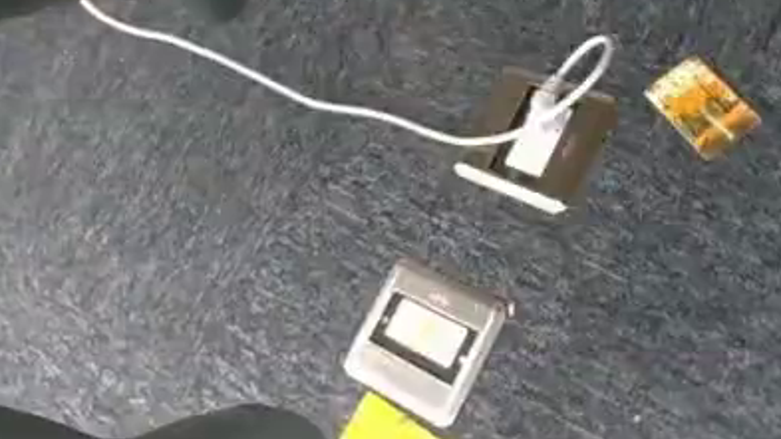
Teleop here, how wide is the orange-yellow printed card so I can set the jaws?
4.5 cm
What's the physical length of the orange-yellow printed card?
6.7 cm
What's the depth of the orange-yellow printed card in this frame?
59.7 cm
